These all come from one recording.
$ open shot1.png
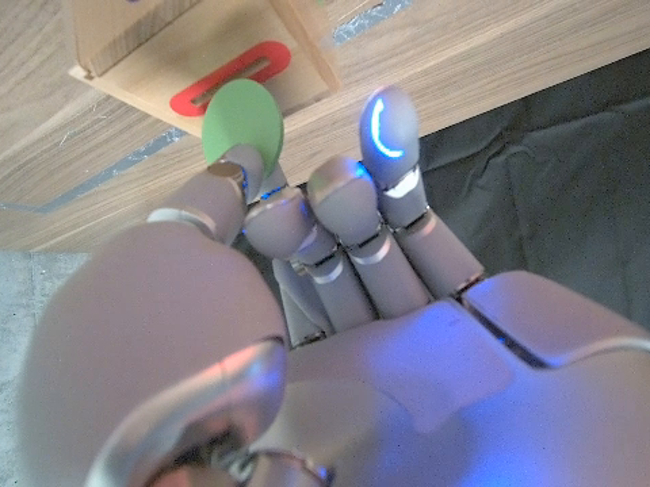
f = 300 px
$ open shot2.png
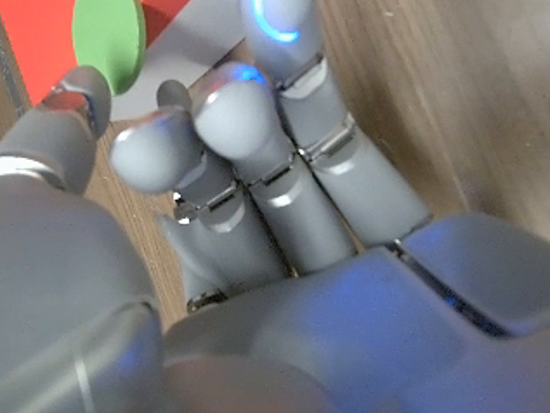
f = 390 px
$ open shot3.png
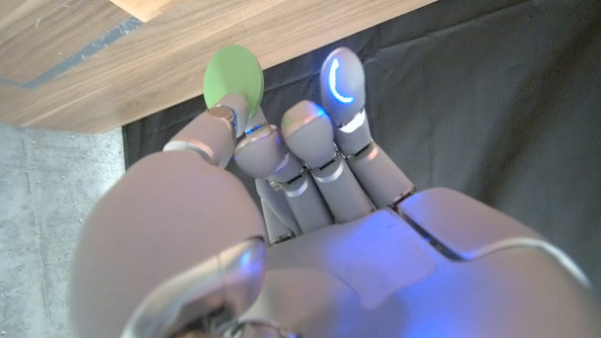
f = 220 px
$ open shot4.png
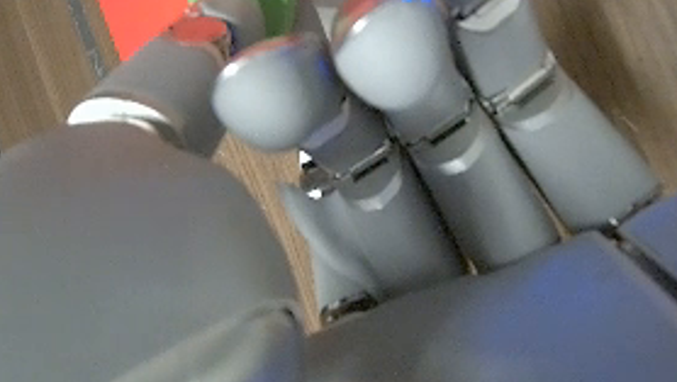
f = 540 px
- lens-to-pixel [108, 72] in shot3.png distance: 41cm
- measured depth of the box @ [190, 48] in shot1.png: 12cm
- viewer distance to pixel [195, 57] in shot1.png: 13cm
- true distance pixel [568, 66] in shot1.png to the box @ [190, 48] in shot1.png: 45cm
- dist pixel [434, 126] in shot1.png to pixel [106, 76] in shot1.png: 42cm
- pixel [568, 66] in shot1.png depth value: 38cm
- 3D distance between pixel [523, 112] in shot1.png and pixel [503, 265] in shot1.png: 20cm
